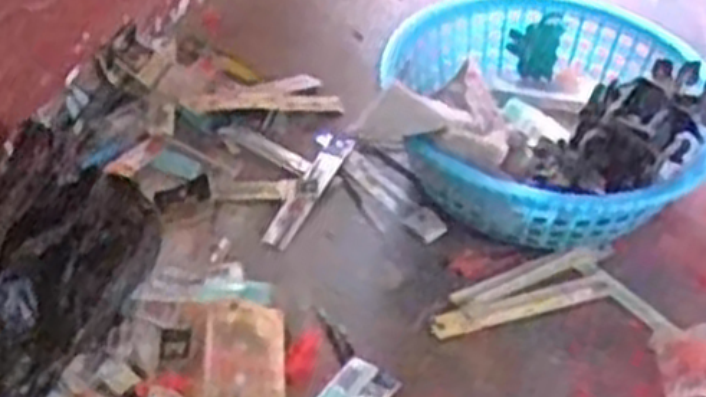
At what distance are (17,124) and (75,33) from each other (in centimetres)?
11.6

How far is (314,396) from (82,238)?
0.24 m

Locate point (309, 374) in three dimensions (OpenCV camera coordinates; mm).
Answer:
(-37, 152, 965)

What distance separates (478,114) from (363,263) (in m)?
0.17

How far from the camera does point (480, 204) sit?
1.01 m

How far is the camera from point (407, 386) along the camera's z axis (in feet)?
3.11

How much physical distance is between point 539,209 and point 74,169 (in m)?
0.42

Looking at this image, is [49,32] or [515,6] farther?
[515,6]

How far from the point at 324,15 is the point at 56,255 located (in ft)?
1.80

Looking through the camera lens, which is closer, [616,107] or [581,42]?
[616,107]

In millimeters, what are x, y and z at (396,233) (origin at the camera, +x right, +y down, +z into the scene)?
(41, 34, 1085)

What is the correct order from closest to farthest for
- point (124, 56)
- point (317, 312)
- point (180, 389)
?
point (180, 389)
point (317, 312)
point (124, 56)

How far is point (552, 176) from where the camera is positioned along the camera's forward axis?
0.99 m

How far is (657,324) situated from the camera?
101.7cm

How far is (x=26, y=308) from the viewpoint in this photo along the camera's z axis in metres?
0.90

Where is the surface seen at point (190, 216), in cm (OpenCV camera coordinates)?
(-15.4, 1.7, 105.9)

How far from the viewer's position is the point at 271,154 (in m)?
1.16

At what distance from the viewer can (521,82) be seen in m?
1.23

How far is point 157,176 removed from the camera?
112.3 cm

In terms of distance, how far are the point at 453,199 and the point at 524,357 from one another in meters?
0.16

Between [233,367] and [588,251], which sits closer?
[233,367]

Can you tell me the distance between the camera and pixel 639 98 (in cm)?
104.1

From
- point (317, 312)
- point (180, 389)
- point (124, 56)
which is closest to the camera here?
point (180, 389)
